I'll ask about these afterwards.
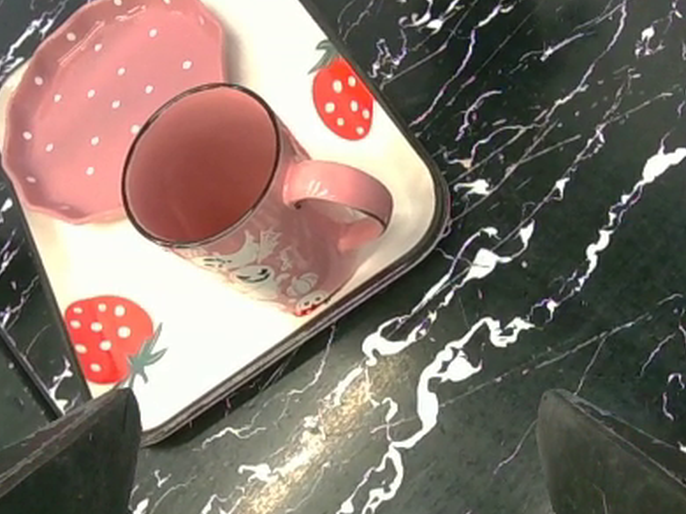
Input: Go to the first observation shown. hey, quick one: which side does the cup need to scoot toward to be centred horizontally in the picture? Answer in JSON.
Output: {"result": "right"}
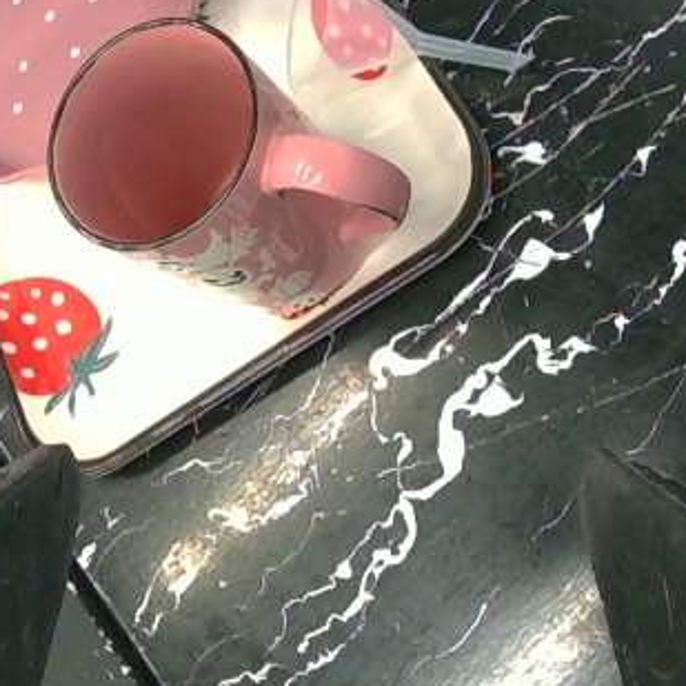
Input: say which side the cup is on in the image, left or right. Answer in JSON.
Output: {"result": "left"}
